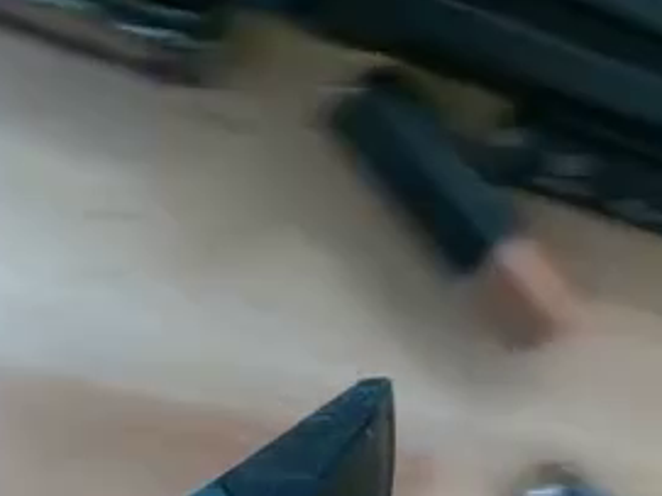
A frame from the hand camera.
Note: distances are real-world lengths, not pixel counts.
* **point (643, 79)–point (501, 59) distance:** 2.1 centimetres
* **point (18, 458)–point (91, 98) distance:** 5.5 centimetres
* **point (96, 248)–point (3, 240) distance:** 1.3 centimetres
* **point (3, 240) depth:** 12.8 centimetres
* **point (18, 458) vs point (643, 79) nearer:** Point (643, 79)
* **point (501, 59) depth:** 10.8 centimetres
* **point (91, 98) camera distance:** 12.6 centimetres
